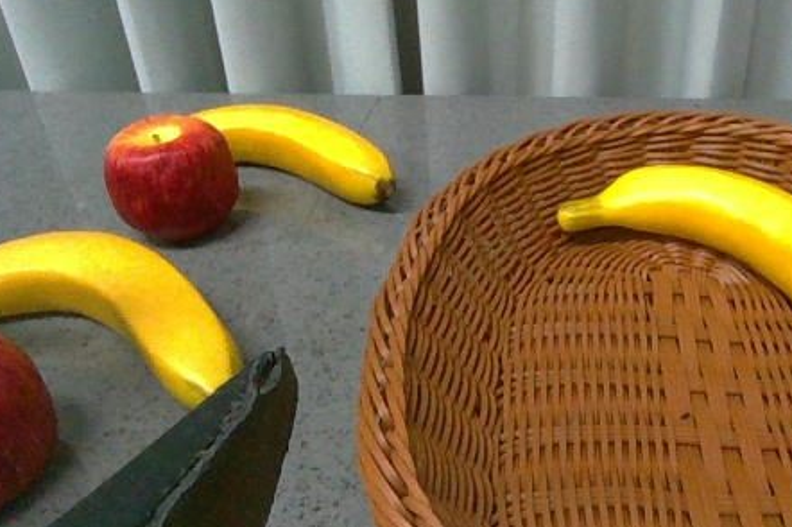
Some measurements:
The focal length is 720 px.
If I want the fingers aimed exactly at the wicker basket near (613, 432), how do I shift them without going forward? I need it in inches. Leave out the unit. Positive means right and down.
[1.3, 5.7]
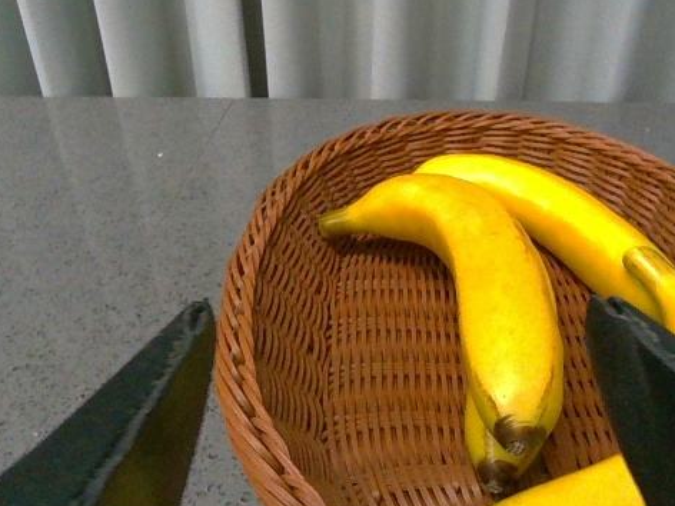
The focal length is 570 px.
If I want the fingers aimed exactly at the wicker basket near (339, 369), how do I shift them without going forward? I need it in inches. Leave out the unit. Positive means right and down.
[-0.3, 5.7]
